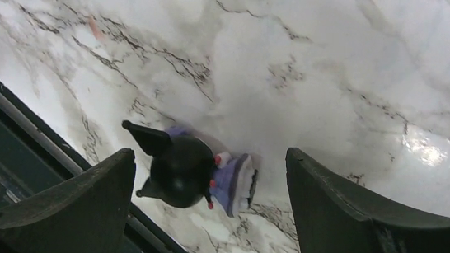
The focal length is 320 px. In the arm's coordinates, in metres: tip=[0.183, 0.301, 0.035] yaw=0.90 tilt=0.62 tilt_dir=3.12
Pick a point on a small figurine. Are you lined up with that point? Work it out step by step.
Small figurine: pixel (188, 173)
Spot straight below the gripper: (227, 136)
Offset right in the image: about -0.009 m
Offset up in the image: about -0.008 m
Image right, in the arm's axes = (cos(yaw), sin(yaw)) = (cos(0.90), sin(0.90)) = (0.622, 0.783)
Image up, in the arm's axes = (-sin(yaw), cos(yaw)) = (-0.783, 0.622)
Move = offset right * image right + offset up * image up = -0.009 * (0.622, 0.783) + (-0.008) * (-0.783, 0.622) = (0.001, -0.012) m
Target = tip + move = (0.183, 0.301) + (0.001, -0.012) = (0.184, 0.289) m
Distance to move = sqrt(0.001^2 + (-0.012)^2) = 0.012 m
Lined up (within 0.02 m)? 0.012 < 0.02, so yes
